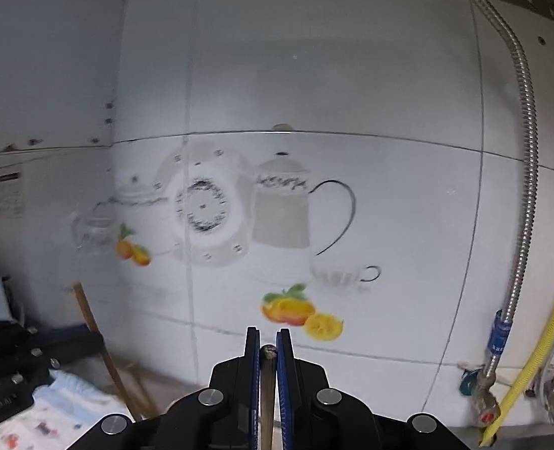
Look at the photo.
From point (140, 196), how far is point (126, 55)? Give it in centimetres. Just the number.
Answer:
20.7
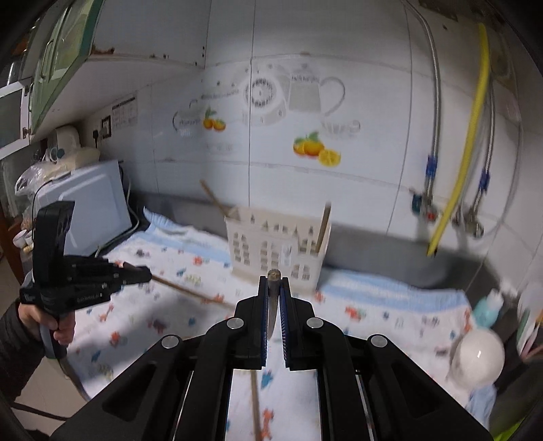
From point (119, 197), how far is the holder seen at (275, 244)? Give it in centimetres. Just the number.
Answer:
53.6
